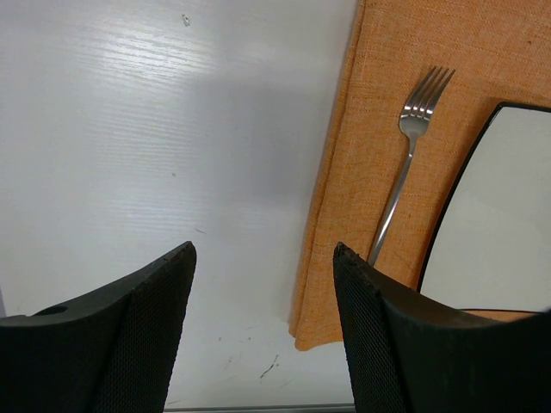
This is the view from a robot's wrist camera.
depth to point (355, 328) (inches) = 4
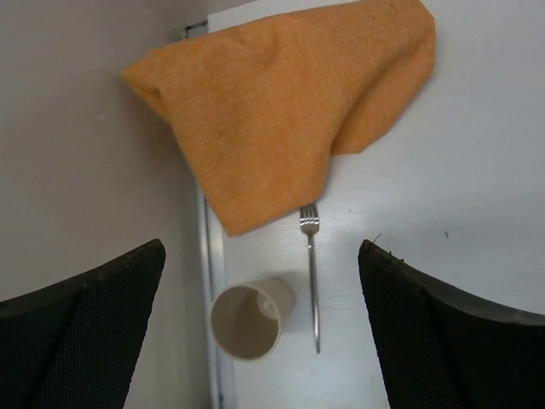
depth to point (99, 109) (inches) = 16
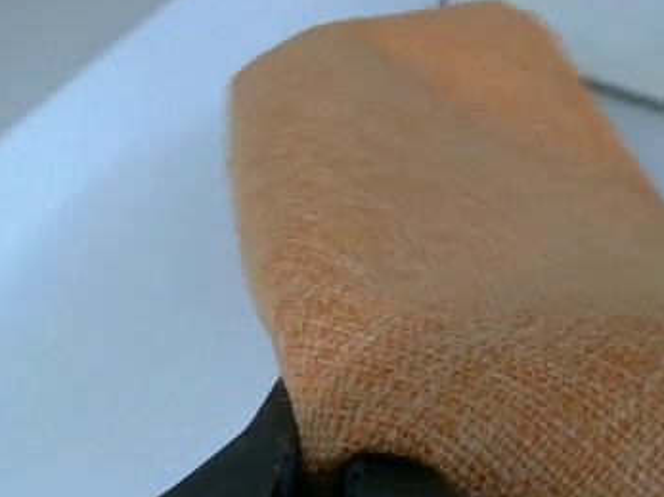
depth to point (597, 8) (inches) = 23
